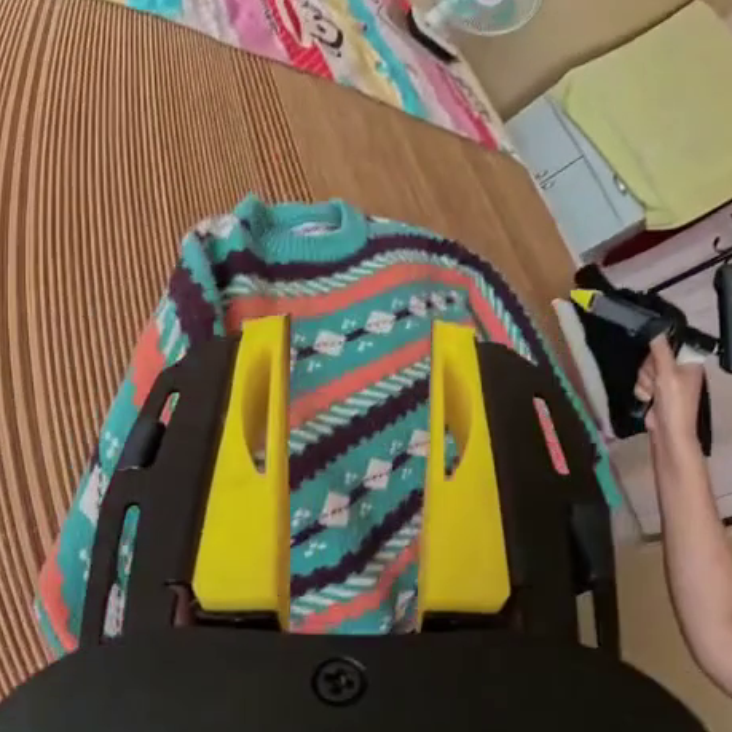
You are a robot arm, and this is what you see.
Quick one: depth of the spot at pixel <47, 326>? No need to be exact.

From the lens, the spot at pixel <47, 326> is about 36 cm away.

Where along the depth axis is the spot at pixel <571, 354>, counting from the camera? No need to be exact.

The depth at the spot at pixel <571, 354> is 106 cm.

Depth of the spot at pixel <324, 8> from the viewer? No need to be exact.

The distance between the lens and the spot at pixel <324, 8> is 98 cm.

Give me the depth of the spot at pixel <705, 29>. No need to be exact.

The camera is separated from the spot at pixel <705, 29> by 147 cm.

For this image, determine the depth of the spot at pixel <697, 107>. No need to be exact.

The depth of the spot at pixel <697, 107> is 162 cm.

